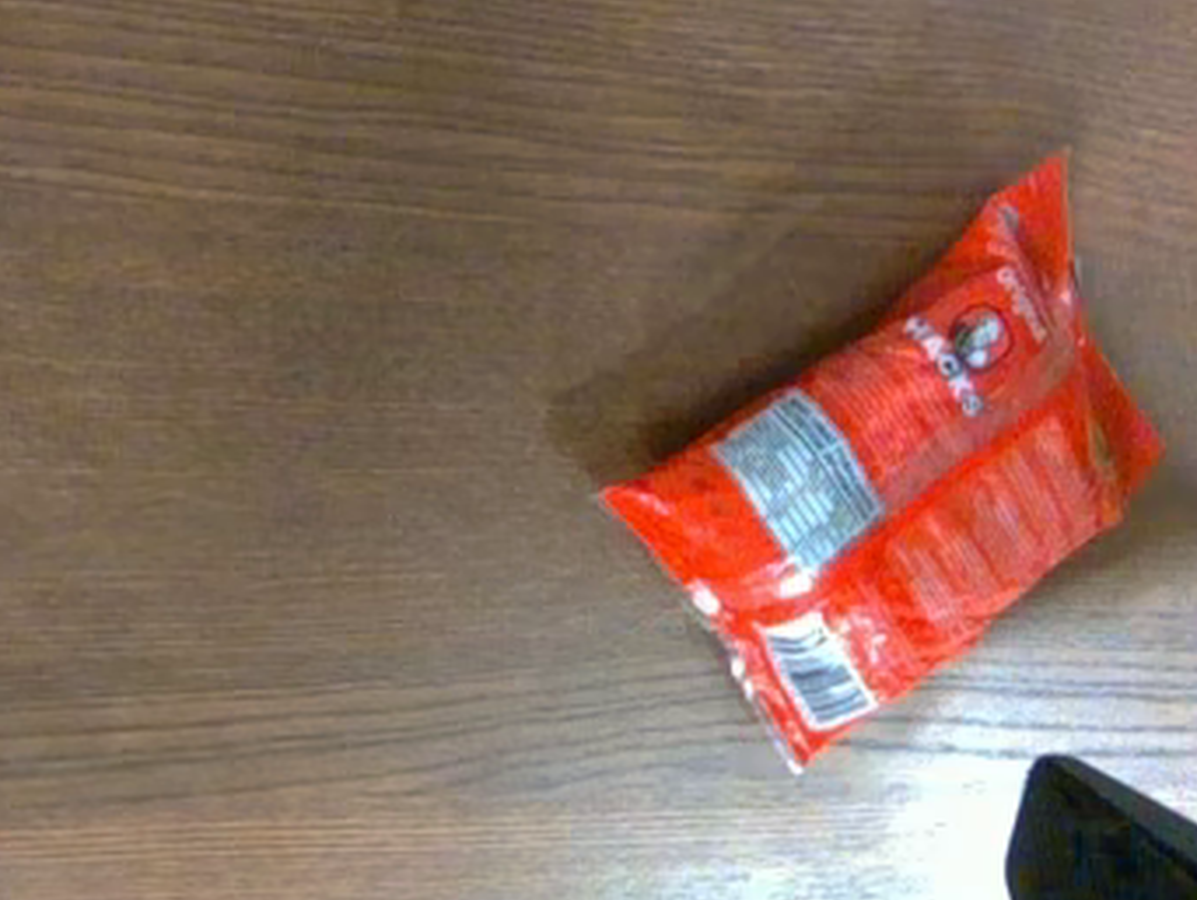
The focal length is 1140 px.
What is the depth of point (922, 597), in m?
0.320
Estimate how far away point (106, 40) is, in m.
0.298
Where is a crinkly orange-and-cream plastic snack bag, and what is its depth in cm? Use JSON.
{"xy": [883, 499], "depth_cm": 31.3}
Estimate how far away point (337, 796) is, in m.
0.335
